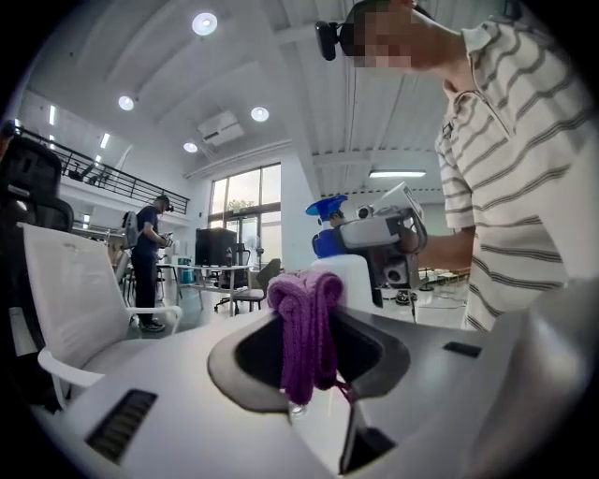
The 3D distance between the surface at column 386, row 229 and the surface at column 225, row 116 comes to 5.70 m.
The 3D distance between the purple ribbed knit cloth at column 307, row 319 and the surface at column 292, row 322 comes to 0.01 m.
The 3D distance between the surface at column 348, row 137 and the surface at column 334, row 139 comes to 0.23 m.
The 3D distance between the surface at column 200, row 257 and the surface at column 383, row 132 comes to 3.19 m.
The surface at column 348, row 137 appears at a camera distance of 1.90 m.
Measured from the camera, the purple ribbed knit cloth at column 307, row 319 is 0.08 m away.
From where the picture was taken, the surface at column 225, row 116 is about 3.36 m away.
